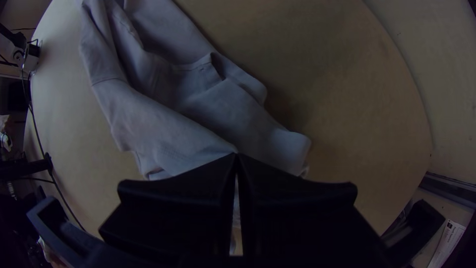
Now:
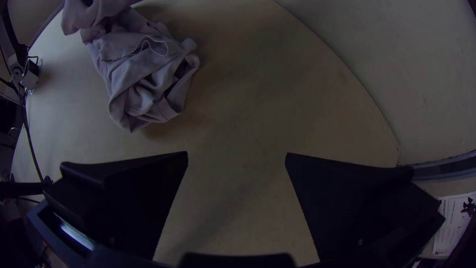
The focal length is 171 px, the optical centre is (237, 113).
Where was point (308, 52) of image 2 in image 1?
[336, 7]
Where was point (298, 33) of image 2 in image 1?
out of view
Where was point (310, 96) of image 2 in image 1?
[336, 67]
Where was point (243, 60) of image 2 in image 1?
[238, 11]
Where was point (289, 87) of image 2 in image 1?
[305, 51]
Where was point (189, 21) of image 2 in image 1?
out of view
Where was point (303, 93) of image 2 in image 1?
[326, 62]
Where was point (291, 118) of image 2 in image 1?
[304, 98]
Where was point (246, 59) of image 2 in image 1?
[242, 10]
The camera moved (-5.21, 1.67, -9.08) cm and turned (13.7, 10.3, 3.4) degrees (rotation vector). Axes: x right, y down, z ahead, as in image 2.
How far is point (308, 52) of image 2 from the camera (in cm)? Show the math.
In image 1: (336, 7)
Lens distortion: too large to triangulate
Depth ≈ 33.2 cm
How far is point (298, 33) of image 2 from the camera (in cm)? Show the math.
In image 1: out of view, so can't triangulate
Depth ≈ 34.3 cm
